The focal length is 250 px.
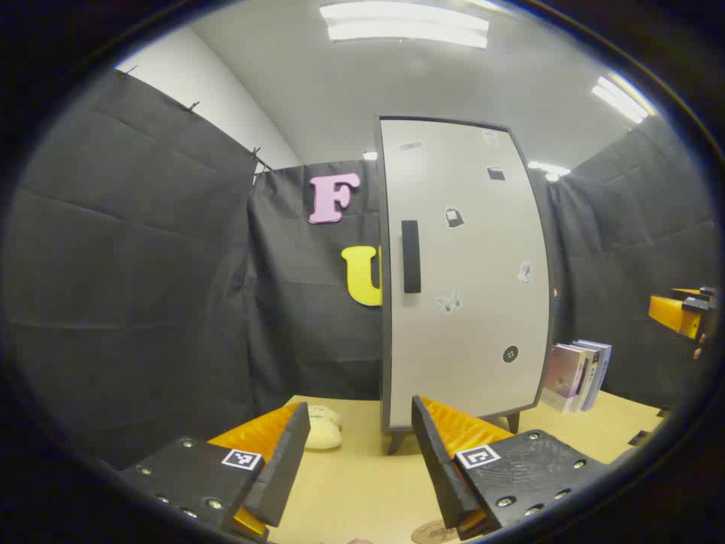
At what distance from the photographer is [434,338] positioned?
0.411 meters

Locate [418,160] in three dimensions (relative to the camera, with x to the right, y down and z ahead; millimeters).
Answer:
(120, -267, 451)

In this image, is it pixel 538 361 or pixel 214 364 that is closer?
pixel 538 361

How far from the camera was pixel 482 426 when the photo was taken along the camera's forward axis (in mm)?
83

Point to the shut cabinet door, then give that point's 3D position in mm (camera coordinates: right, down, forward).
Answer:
(465,272), at (191, 0, 418)

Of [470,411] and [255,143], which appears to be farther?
[255,143]

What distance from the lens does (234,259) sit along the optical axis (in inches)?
38.43

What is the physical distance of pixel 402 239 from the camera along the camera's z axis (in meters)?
0.412

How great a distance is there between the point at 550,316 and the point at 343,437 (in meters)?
0.615

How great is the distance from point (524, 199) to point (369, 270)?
0.741 metres

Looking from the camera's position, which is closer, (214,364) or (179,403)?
(179,403)

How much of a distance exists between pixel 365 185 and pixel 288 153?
176.7 cm

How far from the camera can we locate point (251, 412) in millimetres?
857

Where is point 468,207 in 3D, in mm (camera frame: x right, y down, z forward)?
(211, -146, 432)

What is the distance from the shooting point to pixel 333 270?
3.490 feet

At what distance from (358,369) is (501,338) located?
27.56 inches

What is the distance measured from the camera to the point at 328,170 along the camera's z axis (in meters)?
1.238

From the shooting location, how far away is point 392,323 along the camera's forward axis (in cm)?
42.0
